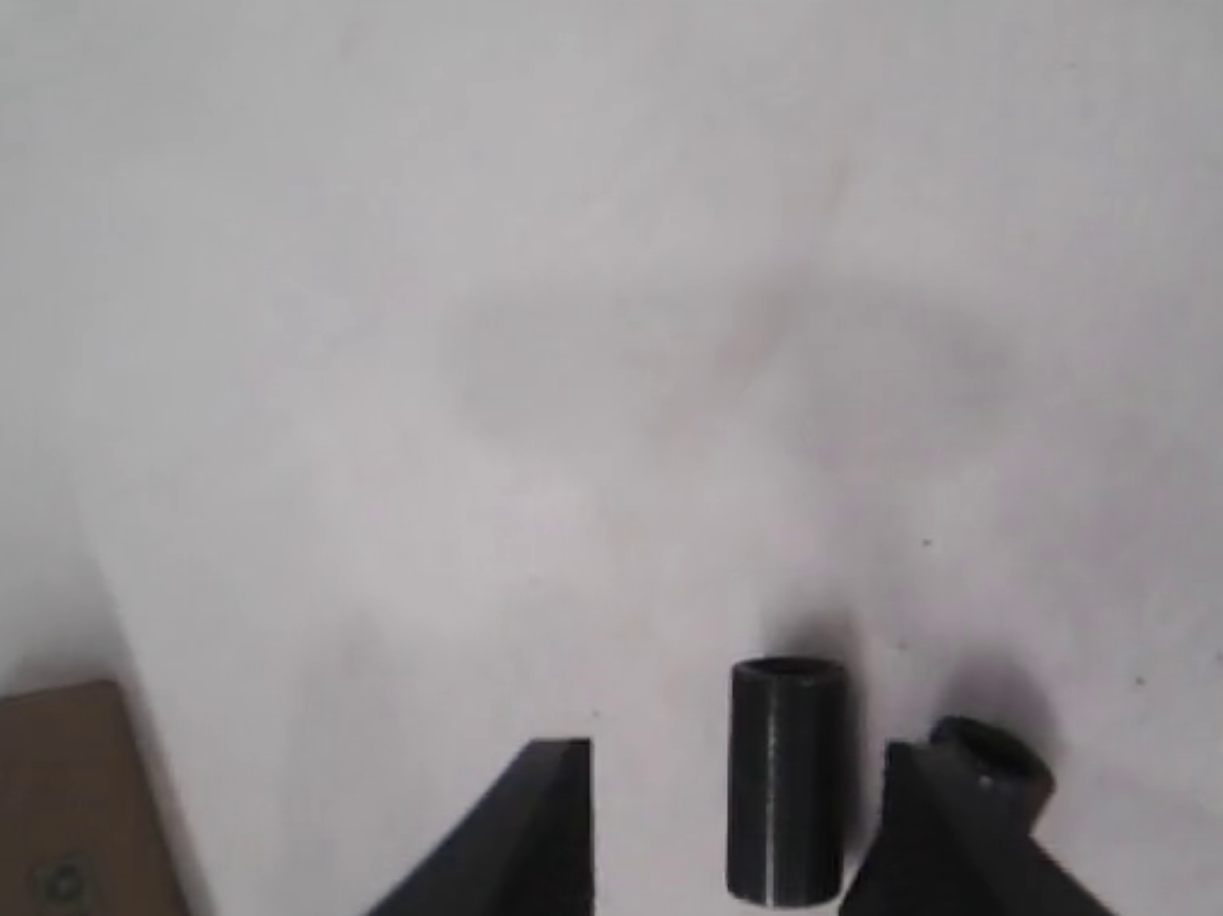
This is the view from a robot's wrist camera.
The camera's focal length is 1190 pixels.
Question: I'd like to know the width of the black sleeve at (x=791, y=779).
Answer: ~2.1 cm.

Question: Depth check: which is nearer the camera, the black sleeve at (x=791, y=779) or the box at (x=64, y=902)?
Answer: The black sleeve.

Question: How long is the black sleeve at (x=791, y=779) at its longest point?
Answer: ~3.5 cm.

